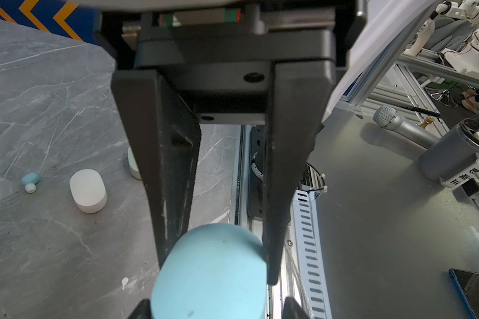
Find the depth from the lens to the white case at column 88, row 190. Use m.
0.332 meters.
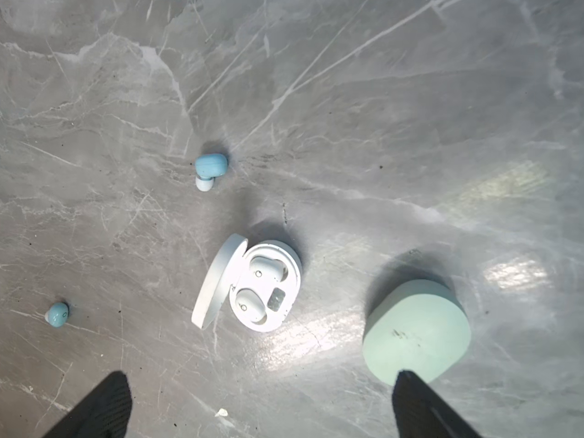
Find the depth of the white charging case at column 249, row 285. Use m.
0.194 meters.
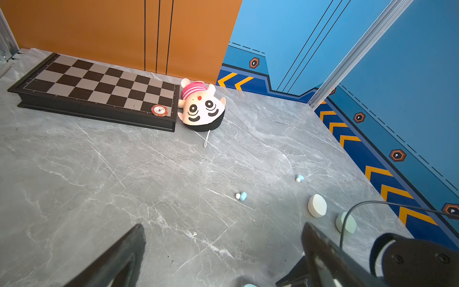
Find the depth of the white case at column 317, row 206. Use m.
0.422 meters.
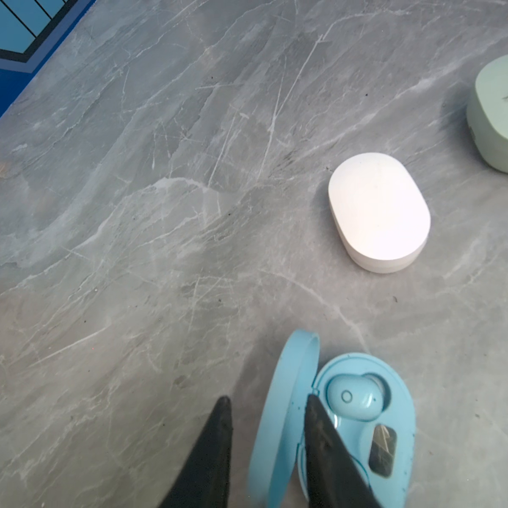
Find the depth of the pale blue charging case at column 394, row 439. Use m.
0.105 meters.
